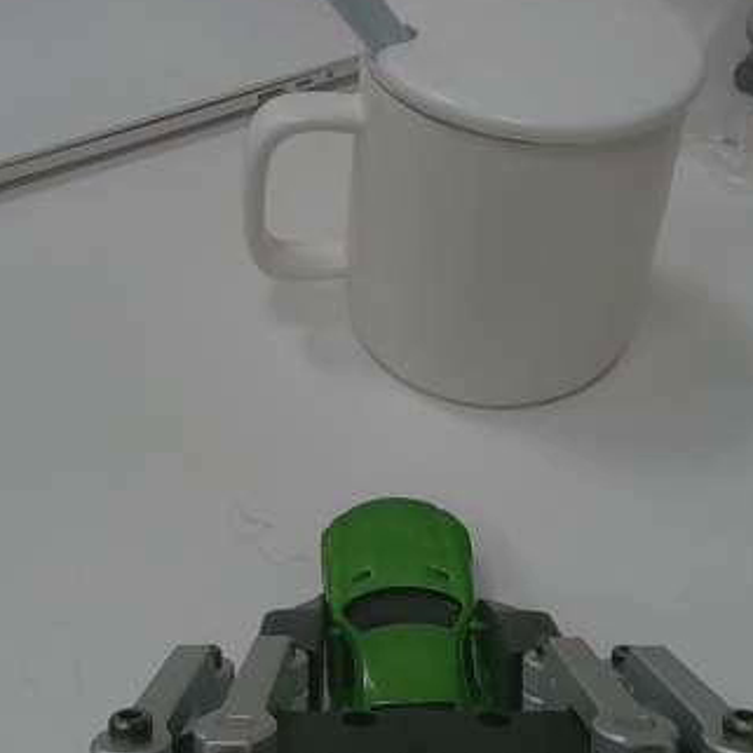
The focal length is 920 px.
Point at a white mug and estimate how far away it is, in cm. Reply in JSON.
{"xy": [493, 256], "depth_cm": 23.2}
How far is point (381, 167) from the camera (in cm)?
23.4
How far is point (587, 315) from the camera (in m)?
0.253
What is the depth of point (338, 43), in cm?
38.6
